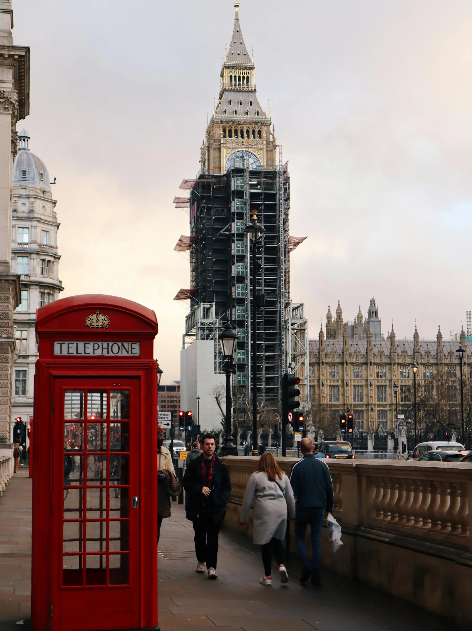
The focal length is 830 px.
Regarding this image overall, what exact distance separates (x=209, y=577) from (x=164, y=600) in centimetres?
156

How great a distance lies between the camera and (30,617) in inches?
300

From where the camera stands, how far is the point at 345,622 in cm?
786

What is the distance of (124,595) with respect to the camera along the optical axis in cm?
701

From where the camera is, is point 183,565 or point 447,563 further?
point 183,565

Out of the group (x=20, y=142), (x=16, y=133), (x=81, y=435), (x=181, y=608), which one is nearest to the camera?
(x=81, y=435)

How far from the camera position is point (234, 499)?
16594 mm

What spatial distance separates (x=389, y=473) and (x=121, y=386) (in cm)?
366

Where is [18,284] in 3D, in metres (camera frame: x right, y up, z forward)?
(-7.78, 1.11, 29.66)

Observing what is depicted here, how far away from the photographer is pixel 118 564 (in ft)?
23.1

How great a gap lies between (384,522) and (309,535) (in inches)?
104

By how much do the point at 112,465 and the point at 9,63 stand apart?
26.0 meters

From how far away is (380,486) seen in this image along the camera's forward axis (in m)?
9.62

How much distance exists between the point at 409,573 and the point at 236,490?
326 inches

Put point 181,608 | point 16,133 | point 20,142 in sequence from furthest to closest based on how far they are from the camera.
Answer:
point 20,142, point 16,133, point 181,608

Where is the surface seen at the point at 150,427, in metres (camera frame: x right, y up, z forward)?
(-0.73, -0.95, 7.09)

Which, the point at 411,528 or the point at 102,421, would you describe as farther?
the point at 411,528

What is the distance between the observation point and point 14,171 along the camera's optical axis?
229ft

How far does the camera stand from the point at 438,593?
7910 millimetres

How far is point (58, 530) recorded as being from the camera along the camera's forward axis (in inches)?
272

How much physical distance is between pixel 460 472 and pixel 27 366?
198 ft

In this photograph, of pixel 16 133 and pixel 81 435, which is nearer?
pixel 81 435

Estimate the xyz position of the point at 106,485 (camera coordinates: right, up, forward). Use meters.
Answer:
(-1.08, -1.42, 6.95)
